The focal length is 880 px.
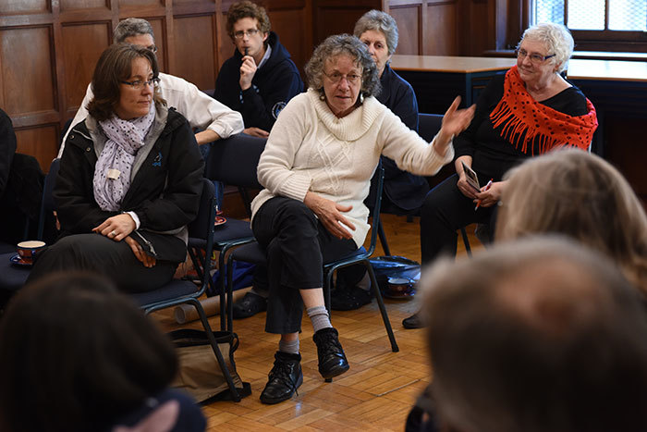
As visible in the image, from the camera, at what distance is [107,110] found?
3.10m

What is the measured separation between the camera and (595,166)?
1.32m

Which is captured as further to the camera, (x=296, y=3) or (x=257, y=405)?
(x=296, y=3)

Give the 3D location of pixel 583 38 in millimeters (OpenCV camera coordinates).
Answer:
(2050, -1398, 6898)

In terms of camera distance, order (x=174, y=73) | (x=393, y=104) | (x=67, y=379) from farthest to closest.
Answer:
(x=174, y=73) → (x=393, y=104) → (x=67, y=379)

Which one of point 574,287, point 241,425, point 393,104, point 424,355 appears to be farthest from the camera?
point 393,104

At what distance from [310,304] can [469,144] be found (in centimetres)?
116

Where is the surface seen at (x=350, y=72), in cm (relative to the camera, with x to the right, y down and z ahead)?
(11, -55, 339)

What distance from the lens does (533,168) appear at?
52.2 inches

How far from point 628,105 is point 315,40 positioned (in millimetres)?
2500

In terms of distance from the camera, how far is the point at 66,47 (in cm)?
490

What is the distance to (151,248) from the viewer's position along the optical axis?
9.61ft

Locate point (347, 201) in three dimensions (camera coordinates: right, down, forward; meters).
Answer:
(0.10, -0.06, 3.42)

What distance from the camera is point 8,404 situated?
3.11 feet

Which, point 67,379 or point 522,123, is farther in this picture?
point 522,123

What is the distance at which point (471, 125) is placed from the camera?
153 inches

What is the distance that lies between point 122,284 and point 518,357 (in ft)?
7.62

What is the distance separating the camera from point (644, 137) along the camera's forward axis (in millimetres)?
4781

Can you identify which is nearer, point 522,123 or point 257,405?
point 257,405

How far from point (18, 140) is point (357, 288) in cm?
206

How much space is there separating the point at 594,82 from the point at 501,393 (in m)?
4.17

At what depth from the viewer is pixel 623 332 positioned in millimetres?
738

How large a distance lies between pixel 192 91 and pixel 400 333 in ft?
4.79
